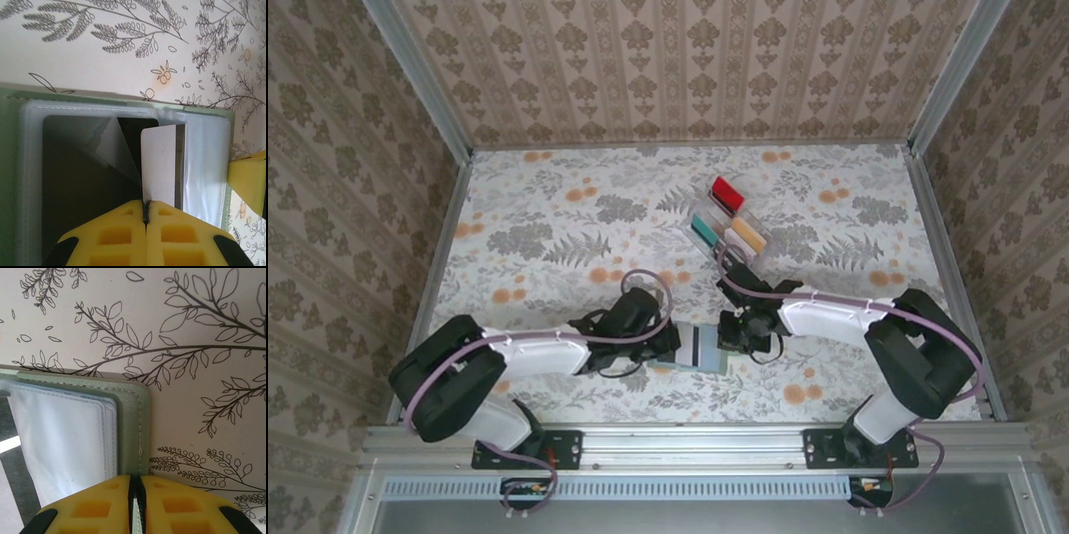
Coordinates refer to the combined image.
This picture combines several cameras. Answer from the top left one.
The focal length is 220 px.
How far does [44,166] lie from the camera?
86mm

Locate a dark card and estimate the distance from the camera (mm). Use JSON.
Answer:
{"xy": [79, 177], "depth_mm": 95}

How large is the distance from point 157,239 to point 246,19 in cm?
18.0

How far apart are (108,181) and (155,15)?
90 mm

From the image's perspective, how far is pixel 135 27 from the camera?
10.7cm

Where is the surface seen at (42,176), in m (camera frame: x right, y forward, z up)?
(-0.036, 0.086, -0.017)

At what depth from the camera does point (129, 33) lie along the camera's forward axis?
10.6cm

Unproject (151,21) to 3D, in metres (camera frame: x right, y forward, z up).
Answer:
(0.010, 0.113, 0.058)

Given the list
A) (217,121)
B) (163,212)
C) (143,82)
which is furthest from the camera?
(217,121)

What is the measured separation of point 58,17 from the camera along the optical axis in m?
0.086

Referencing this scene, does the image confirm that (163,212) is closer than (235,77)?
Yes

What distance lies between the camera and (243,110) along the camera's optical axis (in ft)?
0.574

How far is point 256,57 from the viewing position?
0.592 ft

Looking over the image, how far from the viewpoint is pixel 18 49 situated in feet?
0.261

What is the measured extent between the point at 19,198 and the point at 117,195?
0.142 feet

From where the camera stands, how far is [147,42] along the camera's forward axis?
0.113 meters

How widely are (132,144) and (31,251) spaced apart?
0.203ft

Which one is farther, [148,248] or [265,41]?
[265,41]
